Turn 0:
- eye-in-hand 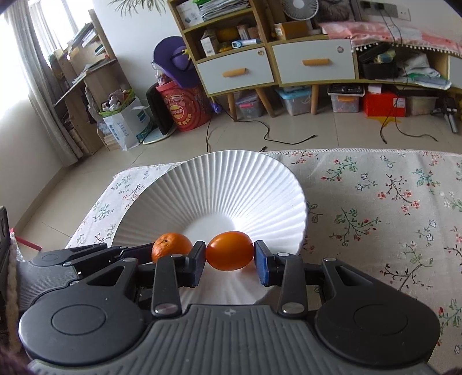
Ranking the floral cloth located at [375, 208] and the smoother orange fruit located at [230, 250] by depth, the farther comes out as the floral cloth.
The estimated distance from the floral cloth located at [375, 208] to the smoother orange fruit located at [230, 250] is 6.3 inches.
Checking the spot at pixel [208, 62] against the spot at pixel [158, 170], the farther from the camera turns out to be the spot at pixel [208, 62].
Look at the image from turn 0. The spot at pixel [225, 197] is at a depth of 9.6 inches.
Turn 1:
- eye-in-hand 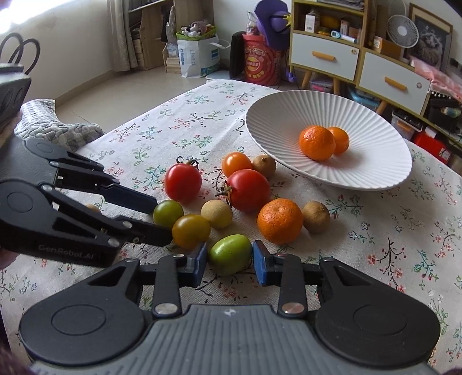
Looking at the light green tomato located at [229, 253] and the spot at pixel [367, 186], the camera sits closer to the light green tomato located at [229, 253].
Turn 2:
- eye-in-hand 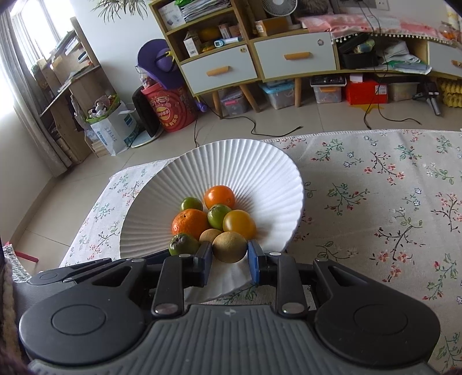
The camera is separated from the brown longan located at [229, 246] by 5.1 inches.
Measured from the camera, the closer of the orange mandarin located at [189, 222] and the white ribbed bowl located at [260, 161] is the orange mandarin.
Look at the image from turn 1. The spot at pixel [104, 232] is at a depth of 4.5 inches.
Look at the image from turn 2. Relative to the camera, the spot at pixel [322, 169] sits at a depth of 9.6 inches.
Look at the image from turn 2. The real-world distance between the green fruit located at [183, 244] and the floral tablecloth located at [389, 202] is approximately 8.1 inches.
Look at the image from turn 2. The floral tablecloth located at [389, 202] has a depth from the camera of 7.2 inches.
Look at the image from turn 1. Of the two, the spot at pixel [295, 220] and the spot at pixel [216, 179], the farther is the spot at pixel [216, 179].
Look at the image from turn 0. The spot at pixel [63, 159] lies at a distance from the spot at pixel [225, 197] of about 88.8 inches.
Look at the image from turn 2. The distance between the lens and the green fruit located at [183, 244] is 5.3 inches.
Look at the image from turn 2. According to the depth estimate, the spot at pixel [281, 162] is 8.6 inches from the camera.
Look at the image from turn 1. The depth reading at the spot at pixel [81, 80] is 60.0 inches.
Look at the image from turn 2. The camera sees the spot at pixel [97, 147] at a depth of 59.4 inches.
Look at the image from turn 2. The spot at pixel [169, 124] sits 49.9 inches from the camera.
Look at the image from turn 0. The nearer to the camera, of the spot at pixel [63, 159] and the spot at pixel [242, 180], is the spot at pixel [242, 180].
